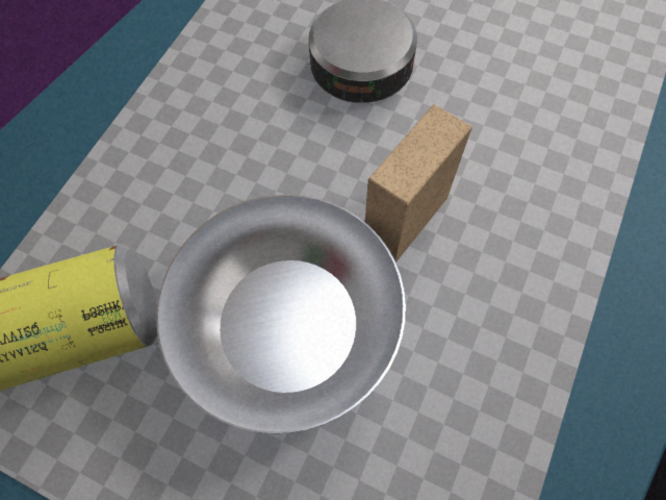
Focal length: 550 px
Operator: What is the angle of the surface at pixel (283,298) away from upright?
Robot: 90 degrees
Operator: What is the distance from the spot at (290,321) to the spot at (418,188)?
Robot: 126 mm
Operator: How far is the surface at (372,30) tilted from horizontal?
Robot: 0 degrees
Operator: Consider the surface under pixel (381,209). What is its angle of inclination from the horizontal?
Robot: 90 degrees
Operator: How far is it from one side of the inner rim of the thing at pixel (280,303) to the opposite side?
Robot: 145 mm
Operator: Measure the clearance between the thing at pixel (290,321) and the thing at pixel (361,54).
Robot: 114 mm
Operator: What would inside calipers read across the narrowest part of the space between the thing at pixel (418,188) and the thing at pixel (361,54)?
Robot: 75 mm
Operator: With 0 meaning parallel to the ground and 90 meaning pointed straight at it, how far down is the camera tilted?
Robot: 66 degrees
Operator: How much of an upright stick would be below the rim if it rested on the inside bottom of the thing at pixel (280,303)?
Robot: 43 mm
